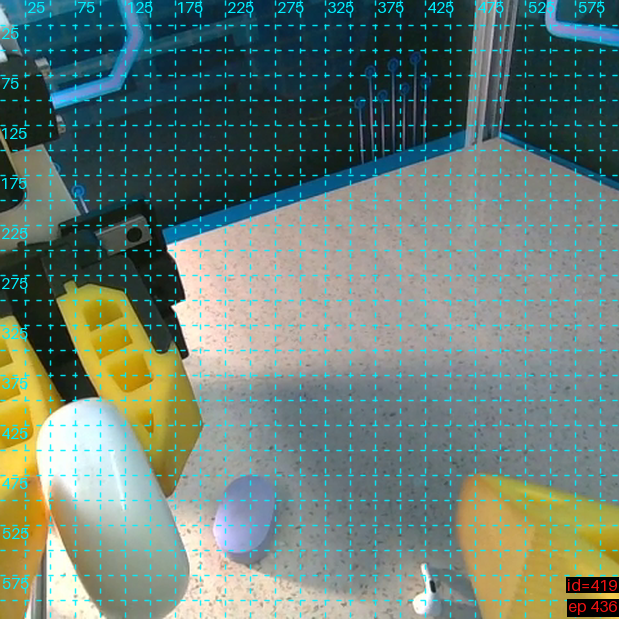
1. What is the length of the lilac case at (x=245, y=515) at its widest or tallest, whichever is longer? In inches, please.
2.4 inches
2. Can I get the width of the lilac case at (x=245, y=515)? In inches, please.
1.6 inches
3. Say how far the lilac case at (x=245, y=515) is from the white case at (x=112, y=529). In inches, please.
10.9 inches
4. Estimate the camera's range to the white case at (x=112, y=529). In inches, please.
3.7 inches
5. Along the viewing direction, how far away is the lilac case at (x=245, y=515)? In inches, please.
13.8 inches
